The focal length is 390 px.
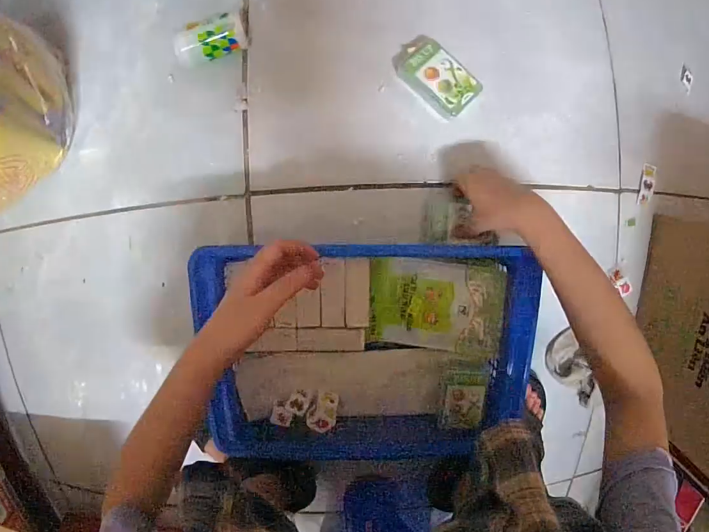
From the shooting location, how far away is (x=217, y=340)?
0.949ft

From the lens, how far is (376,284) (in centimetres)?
45.2

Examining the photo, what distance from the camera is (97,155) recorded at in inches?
16.88

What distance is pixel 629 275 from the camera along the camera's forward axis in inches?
18.75

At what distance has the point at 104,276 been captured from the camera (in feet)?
1.52

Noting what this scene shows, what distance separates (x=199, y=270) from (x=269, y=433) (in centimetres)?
23.0

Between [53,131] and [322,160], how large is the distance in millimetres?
381

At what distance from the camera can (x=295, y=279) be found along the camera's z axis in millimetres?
312

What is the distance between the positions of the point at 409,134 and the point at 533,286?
22.2cm

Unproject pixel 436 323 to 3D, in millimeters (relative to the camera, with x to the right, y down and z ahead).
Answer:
(94, 66, 439)

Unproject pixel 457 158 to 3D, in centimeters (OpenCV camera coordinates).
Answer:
(11.8, -12.4, 43.1)

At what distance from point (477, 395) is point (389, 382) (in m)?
0.11

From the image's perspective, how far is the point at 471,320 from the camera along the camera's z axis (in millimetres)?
427

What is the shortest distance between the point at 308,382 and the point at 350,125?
1.031ft

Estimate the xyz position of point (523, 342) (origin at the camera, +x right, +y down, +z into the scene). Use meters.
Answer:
(0.190, 0.085, 0.406)

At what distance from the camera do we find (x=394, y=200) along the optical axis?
46.3 centimetres

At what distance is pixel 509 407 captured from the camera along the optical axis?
1.376 feet
